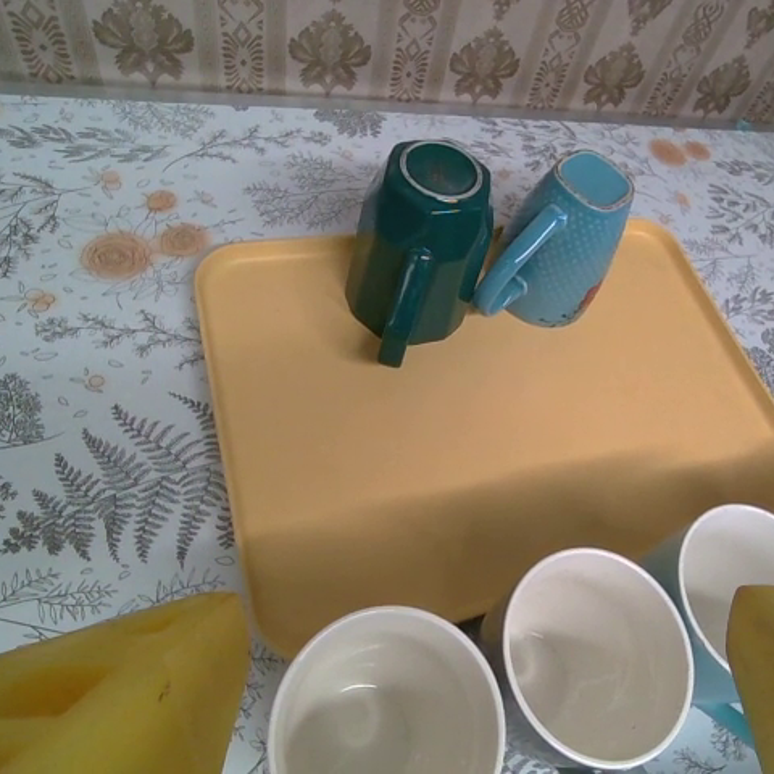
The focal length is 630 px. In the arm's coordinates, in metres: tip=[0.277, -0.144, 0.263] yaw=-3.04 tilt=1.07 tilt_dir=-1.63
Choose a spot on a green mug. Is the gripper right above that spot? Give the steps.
Green mug: at (426, 218)
Going straight down, the gripper lands at: (343, 752)
Error right in the picture: about 0.007 m
Error up in the picture: about 0.239 m
Picture right, in the arm's axes = (cos(yaw), sin(yaw)) = (cos(-3.04), sin(-3.04)) = (-0.995, -0.101)
Picture up, in the arm's axes = (-sin(yaw), cos(yaw)) = (0.101, -0.995)
Move = error right * picture right + error up * picture up = 0.007 * (-0.995, -0.101) + 0.239 * (0.101, -0.995) = (0.017, -0.239) m
Goal = tip + move = (0.277, -0.144) + (0.017, -0.239) = (0.294, -0.383) m
Length of the move = sqrt(0.017^2 + (-0.239)^2) = 0.240 m
Lined up (within 0.02 m)? 0.240 >= 0.02, so no
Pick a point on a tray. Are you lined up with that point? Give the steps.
Tray: at (418, 482)
Going straight down, the gripper lands at: (343, 752)
Error right in the picture: about 0.028 m
Error up in the picture: about 0.138 m
Picture right, in the arm's axes = (cos(yaw), sin(yaw)) = (cos(-3.04), sin(-3.04)) = (-0.995, -0.101)
Picture up, in the arm's axes = (-sin(yaw), cos(yaw)) = (0.101, -0.995)
Move = error right * picture right + error up * picture up = 0.028 * (-0.995, -0.101) + 0.138 * (0.101, -0.995) = (-0.014, -0.140) m
Goal = tip + move = (0.277, -0.144) + (-0.014, -0.140) = (0.263, -0.284) m
Length of the move = sqrt((-0.014)^2 + (-0.140)^2) = 0.141 m
Lined up (within 0.02 m)? 0.141 >= 0.02, so no
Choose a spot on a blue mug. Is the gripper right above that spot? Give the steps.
Blue mug: at (565, 229)
Going straight down, the gripper lands at: (343, 752)
Error right in the picture: about 0.097 m
Error up in the picture: about 0.277 m
Picture right, in the arm's axes = (cos(yaw), sin(yaw)) = (cos(-3.04), sin(-3.04)) = (-0.995, -0.101)
Picture up, in the arm's axes = (-sin(yaw), cos(yaw)) = (0.101, -0.995)
Move = error right * picture right + error up * picture up = 0.097 * (-0.995, -0.101) + 0.277 * (0.101, -0.995) = (-0.069, -0.285) m
Goal = tip + move = (0.277, -0.144) + (-0.069, -0.285) = (0.208, -0.429) m
Length of the move = sqrt((-0.069)^2 + (-0.285)^2) = 0.293 m
Lined up (within 0.02 m)? 0.293 >= 0.02, so no
